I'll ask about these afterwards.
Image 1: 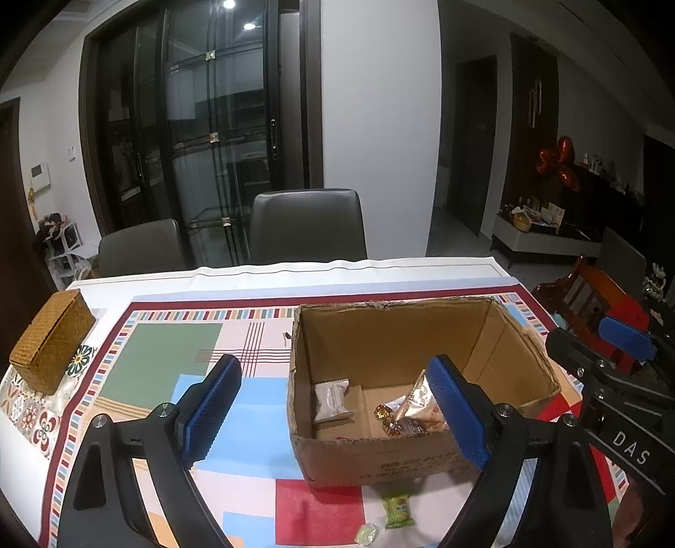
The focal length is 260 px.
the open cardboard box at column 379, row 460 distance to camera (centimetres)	16.3
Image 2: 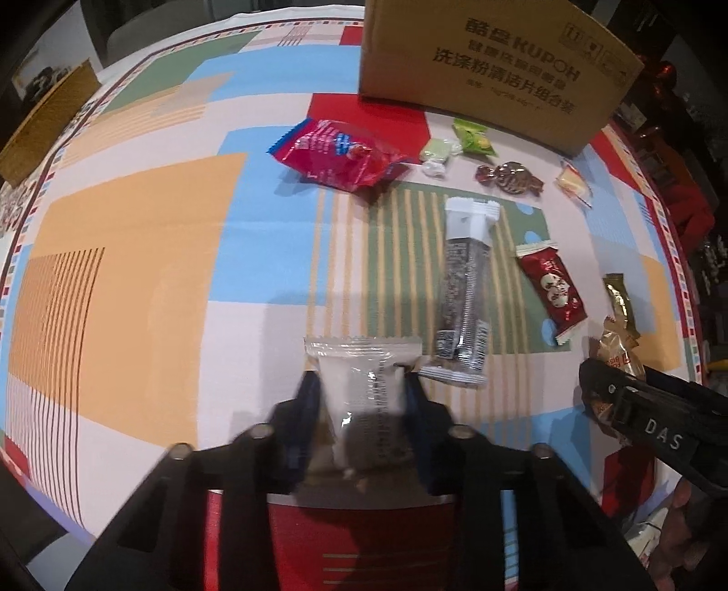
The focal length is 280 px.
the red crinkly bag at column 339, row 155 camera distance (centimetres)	13.3
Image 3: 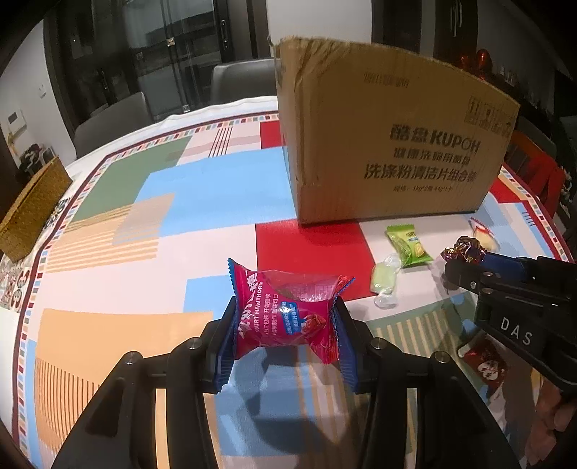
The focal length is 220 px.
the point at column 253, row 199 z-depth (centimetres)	22.8
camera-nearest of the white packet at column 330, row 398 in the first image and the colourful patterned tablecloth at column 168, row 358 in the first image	white packet
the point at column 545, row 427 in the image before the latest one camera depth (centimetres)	12.7
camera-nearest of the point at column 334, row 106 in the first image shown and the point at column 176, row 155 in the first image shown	point at column 334, row 106 in the first image shown
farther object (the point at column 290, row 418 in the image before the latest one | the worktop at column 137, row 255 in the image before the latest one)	worktop at column 137, row 255 in the image before the latest one
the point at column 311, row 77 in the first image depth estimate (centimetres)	91.1
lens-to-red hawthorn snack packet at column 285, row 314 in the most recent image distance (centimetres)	9.2
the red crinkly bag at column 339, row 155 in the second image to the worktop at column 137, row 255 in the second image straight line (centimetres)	14.0
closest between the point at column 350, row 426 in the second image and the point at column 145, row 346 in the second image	point at column 350, row 426 in the second image
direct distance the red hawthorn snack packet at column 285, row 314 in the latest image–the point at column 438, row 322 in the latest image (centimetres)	12.9
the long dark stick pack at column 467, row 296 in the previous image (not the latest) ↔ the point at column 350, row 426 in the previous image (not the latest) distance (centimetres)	8.0
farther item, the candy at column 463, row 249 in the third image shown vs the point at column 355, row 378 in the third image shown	candy at column 463, row 249 in the third image shown
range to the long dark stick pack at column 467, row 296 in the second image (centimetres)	12.8
